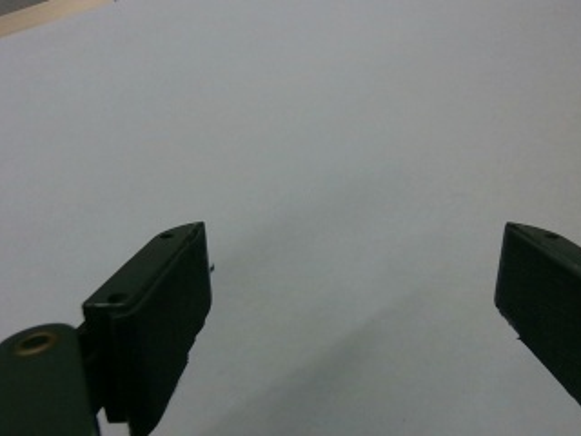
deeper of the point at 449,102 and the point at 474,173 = The point at 449,102.
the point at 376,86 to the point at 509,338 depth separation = 0.09 m.
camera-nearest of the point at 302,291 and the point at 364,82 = The point at 302,291.
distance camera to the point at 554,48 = 0.24 m.
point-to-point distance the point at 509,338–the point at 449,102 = 0.14 m.
